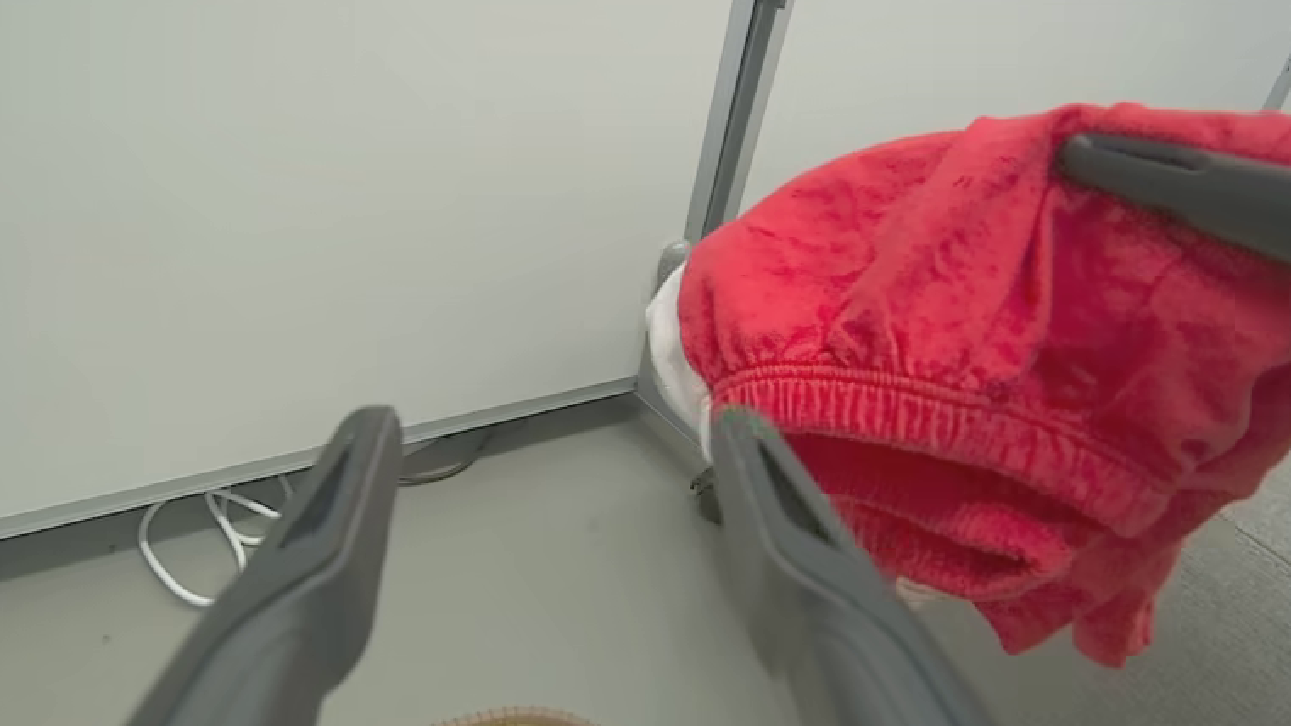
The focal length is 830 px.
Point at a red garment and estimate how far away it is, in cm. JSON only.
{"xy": [1039, 370], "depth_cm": 18.2}
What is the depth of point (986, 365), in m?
0.179
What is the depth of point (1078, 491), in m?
0.176
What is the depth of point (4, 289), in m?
0.554
